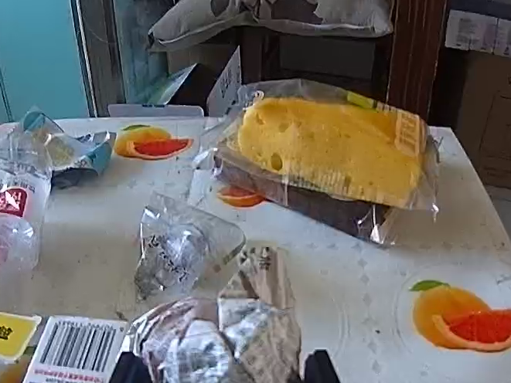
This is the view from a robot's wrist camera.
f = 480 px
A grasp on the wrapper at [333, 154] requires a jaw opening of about 86 mm.
